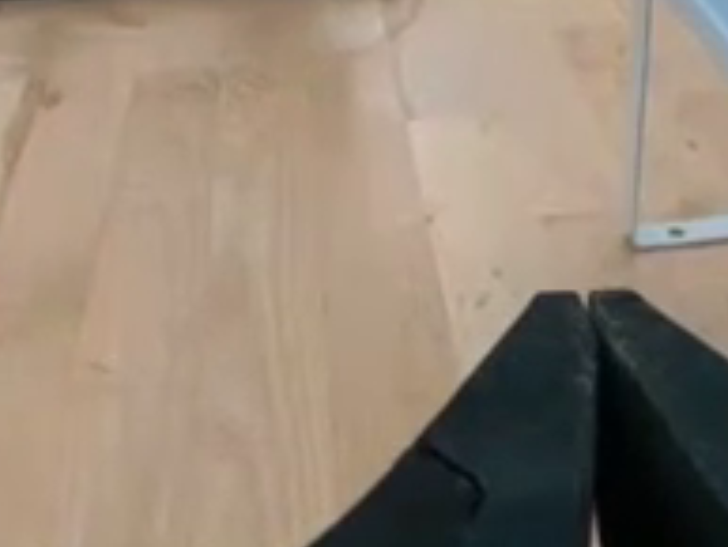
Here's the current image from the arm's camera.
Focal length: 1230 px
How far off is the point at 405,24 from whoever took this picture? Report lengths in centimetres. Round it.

72 cm

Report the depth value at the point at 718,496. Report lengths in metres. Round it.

0.07 m

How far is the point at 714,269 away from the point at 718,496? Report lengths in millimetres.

445 mm

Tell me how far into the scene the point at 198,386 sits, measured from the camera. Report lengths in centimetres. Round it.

46 cm

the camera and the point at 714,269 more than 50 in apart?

No

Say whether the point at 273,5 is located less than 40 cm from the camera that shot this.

No

